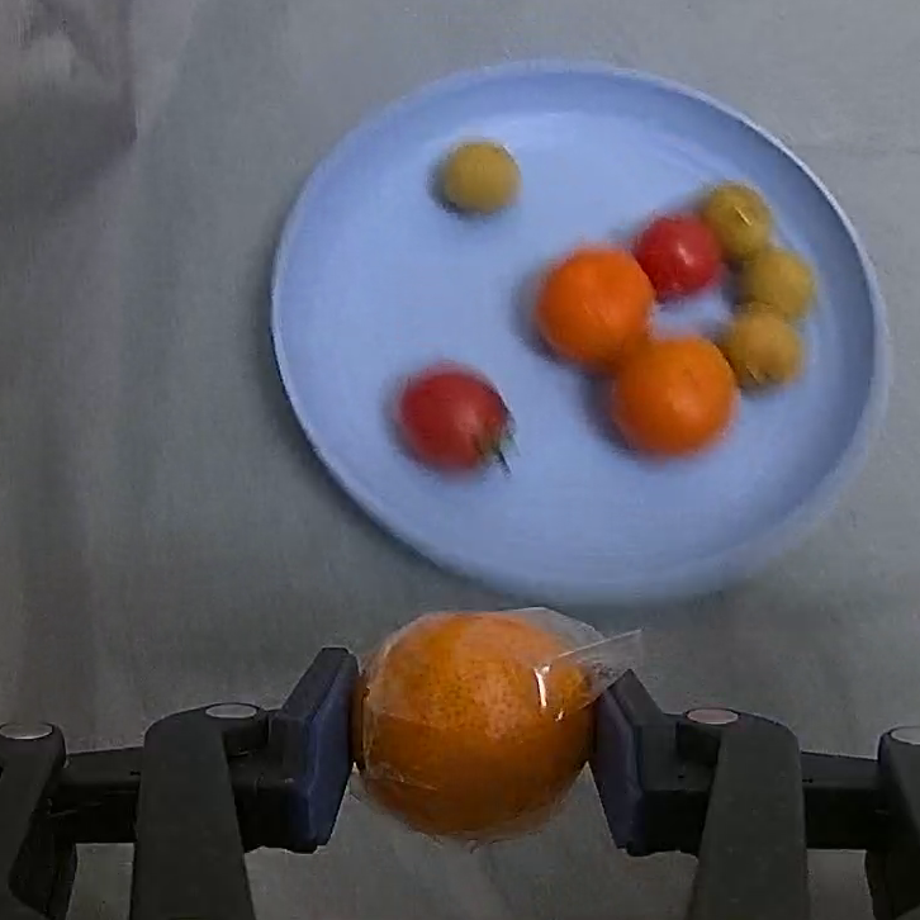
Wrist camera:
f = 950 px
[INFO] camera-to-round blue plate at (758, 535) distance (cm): 26.3
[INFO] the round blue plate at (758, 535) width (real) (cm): 19.2
